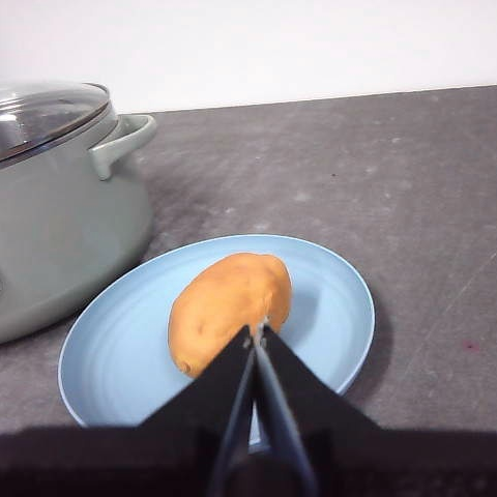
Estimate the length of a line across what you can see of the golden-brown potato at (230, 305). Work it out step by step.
Real size ≈ 8.4 cm
Edges: (168, 341), (287, 273)
Size in the image = √((287 - 168)² + (341 - 273)²) = 137 px
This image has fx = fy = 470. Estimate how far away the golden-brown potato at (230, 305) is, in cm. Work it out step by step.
Depth = focal length · real size / size in the image = 470 · 8.4 / 137 = 28.8 cm
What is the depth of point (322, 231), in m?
0.419
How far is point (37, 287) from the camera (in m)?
0.323
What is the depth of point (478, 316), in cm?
29.8
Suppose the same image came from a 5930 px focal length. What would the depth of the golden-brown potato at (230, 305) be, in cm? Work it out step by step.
Depth = focal length · real size / size in the image = 5930 · 8.4 / 137 = 363.6 cm
